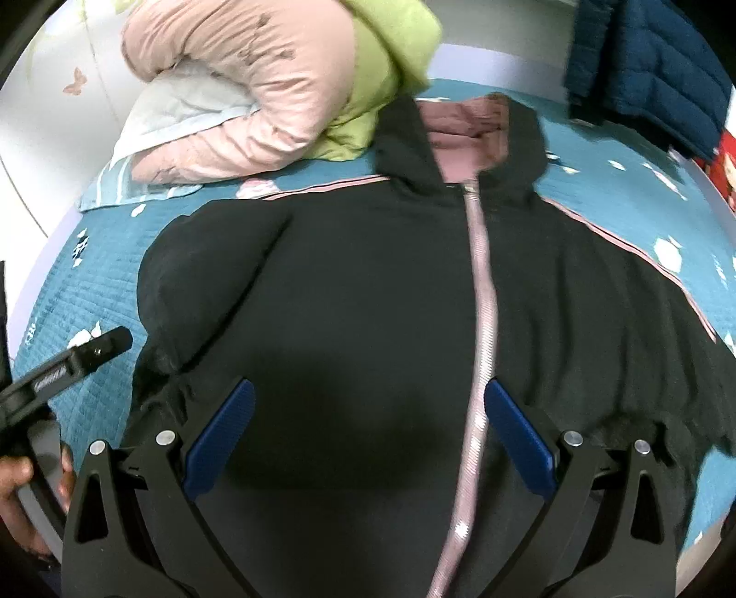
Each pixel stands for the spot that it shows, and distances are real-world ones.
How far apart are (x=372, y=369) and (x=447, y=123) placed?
0.428 meters

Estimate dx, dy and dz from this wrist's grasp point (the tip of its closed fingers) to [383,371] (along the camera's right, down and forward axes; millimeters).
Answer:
(11, 18, 84)

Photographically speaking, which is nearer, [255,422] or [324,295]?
[255,422]

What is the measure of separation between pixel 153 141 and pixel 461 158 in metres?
0.556

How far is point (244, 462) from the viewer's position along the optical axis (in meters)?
0.175

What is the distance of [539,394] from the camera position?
18.3cm

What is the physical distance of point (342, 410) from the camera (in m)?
0.197

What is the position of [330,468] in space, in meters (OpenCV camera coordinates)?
(-0.027, 0.119, 0.175)

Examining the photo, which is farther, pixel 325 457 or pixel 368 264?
pixel 368 264

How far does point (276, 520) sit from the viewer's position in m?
0.149

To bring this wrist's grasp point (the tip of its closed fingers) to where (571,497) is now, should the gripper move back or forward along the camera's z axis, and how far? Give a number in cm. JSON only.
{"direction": "back", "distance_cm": 8.6}

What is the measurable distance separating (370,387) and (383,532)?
112 millimetres

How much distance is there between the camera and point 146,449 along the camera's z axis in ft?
0.187

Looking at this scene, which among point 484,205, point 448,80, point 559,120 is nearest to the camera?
point 484,205

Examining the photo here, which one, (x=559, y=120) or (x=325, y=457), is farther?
(x=559, y=120)

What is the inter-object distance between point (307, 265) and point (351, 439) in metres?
0.165

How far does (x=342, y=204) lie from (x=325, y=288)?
0.125 m

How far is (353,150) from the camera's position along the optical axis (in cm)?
42.5

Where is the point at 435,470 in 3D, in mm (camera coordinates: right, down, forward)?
(48, 122, 173)

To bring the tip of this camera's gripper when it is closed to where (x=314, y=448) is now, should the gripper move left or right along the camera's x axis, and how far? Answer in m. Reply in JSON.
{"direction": "left", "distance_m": 0.040}

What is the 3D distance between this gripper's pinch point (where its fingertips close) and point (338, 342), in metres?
0.100

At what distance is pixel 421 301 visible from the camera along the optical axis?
0.249 meters

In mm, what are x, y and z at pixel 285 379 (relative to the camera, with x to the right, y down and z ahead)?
(-64, 60, 207)

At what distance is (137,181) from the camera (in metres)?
0.415

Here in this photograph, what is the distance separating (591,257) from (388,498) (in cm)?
33.3

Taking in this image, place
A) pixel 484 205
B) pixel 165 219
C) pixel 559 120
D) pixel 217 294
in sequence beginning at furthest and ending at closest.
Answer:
1. pixel 559 120
2. pixel 165 219
3. pixel 484 205
4. pixel 217 294

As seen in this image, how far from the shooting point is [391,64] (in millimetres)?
378
